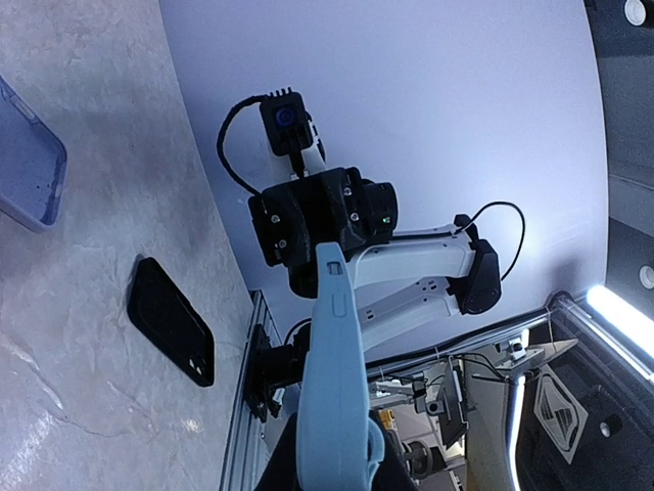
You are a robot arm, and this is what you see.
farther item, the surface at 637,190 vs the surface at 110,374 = surface at 637,190
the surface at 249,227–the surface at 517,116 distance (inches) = 24.0
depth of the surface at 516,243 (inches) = 30.5
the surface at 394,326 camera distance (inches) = 21.5
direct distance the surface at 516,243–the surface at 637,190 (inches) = 95.8
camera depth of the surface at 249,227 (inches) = 27.6
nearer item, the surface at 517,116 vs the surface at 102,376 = surface at 102,376
